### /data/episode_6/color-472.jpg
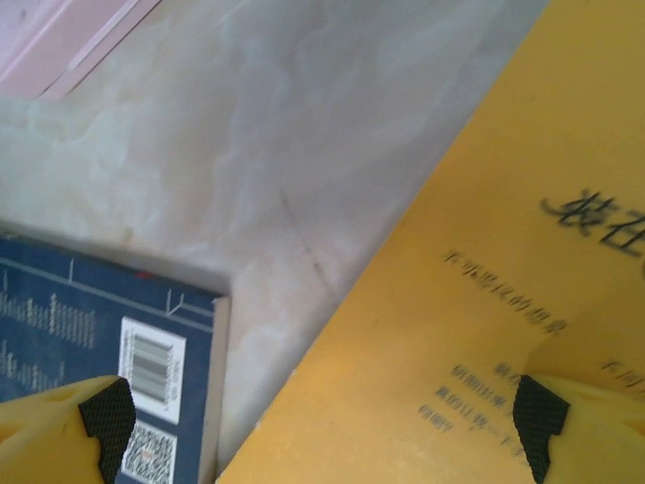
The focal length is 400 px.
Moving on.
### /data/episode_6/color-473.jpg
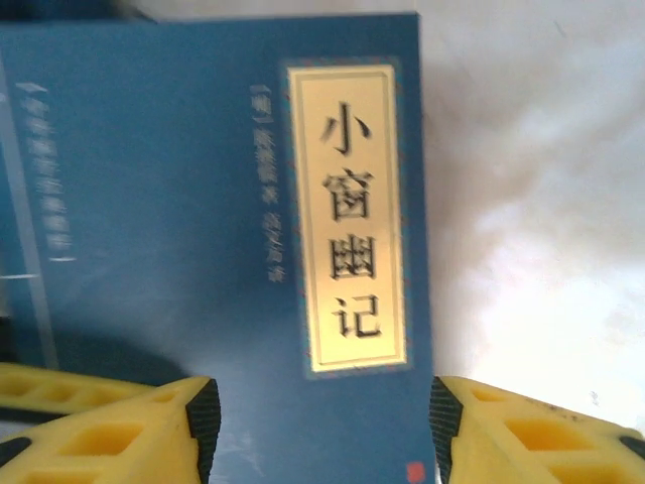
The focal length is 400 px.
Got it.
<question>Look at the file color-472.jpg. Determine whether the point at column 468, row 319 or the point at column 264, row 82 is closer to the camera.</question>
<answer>the point at column 468, row 319</answer>
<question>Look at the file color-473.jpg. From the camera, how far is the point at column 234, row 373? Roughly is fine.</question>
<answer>119 millimetres</answer>
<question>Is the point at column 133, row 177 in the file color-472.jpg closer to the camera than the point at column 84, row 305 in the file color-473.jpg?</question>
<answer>no</answer>
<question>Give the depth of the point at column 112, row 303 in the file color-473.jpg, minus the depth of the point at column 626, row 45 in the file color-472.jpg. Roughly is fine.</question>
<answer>34 millimetres</answer>
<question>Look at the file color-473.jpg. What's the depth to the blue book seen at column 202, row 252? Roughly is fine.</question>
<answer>111 millimetres</answer>
